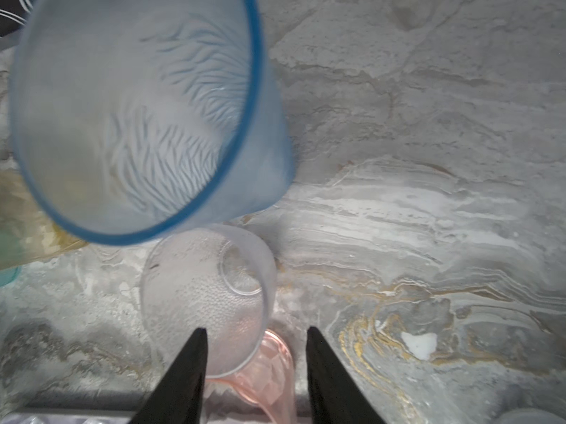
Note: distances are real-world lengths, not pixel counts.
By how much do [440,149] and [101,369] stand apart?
13.56 inches

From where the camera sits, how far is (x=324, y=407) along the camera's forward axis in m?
0.078

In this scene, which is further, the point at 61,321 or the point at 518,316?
the point at 61,321

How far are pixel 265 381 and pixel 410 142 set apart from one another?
201 mm

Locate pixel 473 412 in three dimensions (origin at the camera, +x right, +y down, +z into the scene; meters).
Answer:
(0.122, 0.121, 0.170)

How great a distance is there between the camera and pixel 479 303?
0.559ft

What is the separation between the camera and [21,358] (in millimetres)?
238

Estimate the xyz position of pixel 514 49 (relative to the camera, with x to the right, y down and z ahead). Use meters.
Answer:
(0.147, -0.098, 0.168)

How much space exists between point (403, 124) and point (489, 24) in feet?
0.250

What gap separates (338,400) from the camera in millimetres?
67

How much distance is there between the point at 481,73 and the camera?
0.171m

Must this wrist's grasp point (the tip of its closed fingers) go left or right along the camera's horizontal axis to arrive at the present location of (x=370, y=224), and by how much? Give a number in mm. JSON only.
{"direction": "right", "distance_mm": 72}

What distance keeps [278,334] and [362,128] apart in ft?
0.529

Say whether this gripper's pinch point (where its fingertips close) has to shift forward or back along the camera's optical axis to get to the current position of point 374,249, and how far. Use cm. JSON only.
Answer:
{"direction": "forward", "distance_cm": 8.5}

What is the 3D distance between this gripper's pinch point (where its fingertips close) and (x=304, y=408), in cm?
13.3

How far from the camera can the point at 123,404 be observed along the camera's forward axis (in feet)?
0.708

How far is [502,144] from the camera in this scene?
0.169 meters

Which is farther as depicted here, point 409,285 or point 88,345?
point 88,345

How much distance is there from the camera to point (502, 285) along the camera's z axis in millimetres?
168

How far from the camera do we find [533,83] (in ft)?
0.546

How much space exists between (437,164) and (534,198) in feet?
0.184

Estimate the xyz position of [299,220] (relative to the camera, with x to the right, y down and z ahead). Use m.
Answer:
(0.011, 0.006, 0.189)

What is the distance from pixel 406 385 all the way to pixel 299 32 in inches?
10.09

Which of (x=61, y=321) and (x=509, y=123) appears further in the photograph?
(x=61, y=321)

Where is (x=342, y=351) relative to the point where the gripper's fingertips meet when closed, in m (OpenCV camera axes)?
(0.053, 0.047, 0.088)
